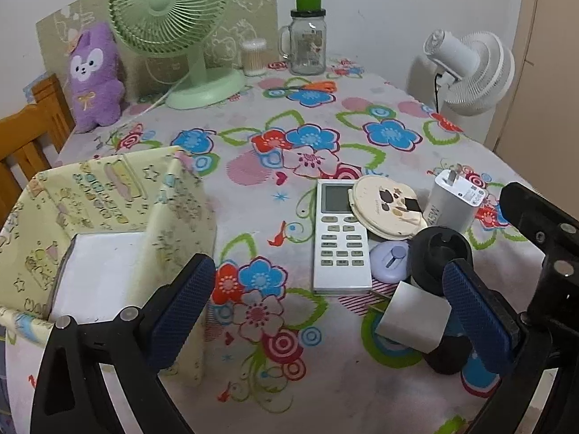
The remote: how wide in millimeters? The remote: about 44 mm.
How far does the yellow box seen at (101, 223) sit from the lilac disc seen at (392, 260) in millimeters? It's about 282 mm.
